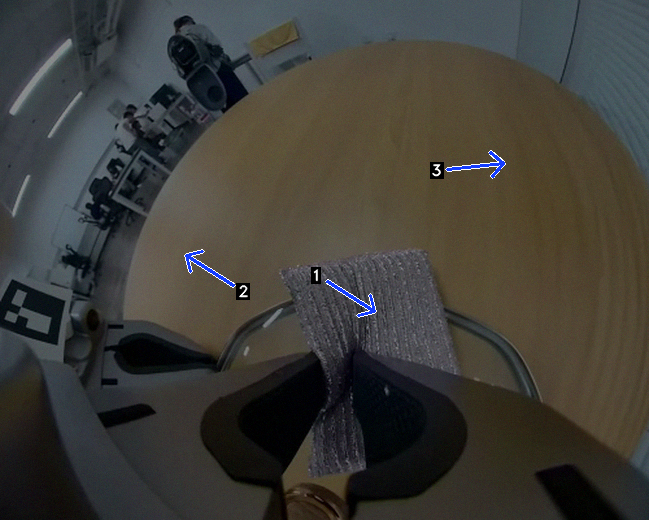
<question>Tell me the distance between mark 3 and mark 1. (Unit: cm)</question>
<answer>19.1 cm.</answer>
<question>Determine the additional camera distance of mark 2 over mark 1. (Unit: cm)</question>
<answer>17.1 cm.</answer>
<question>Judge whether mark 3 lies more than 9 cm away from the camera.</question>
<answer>Yes.</answer>
